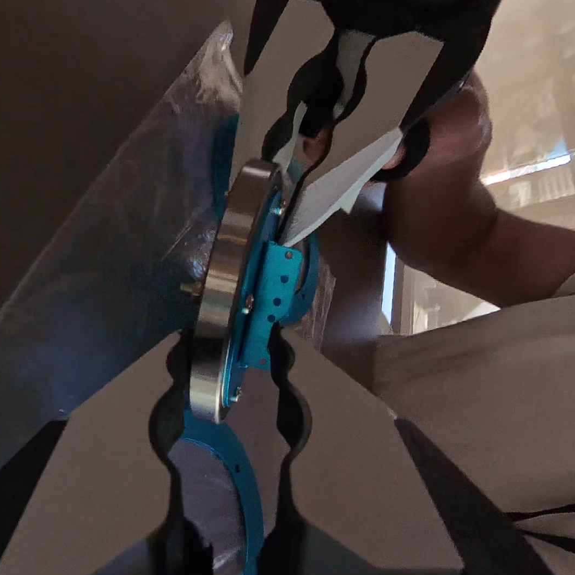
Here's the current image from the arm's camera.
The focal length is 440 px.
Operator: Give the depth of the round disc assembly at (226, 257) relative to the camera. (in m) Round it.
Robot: 0.12 meters
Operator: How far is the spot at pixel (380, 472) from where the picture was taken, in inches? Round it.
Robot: 3 inches
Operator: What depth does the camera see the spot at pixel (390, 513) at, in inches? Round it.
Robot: 3 inches
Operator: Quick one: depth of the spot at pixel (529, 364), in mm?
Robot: 365 millimeters
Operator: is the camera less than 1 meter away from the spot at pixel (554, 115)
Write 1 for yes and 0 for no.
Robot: 0
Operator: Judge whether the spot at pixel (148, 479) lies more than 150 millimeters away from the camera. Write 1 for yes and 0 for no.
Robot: 0
